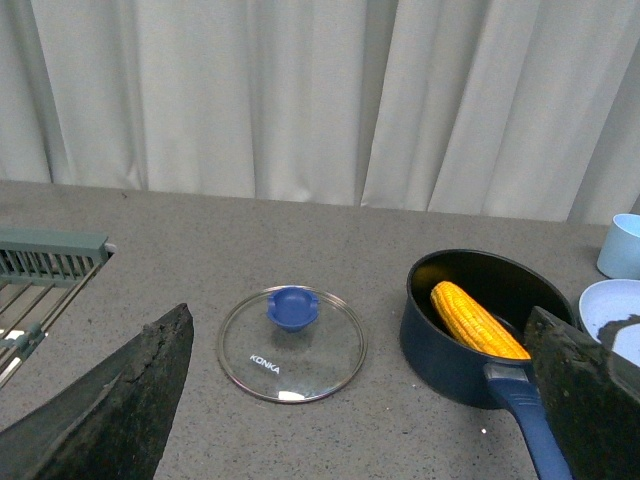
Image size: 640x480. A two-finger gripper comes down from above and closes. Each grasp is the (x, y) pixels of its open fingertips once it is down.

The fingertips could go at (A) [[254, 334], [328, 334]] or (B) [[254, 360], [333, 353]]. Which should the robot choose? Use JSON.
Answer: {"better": "A", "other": "slips"}

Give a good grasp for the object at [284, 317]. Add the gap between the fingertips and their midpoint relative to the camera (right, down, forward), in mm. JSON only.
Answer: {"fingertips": [[258, 323], [326, 325]], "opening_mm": 76, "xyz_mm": [-31, 88, 450]}

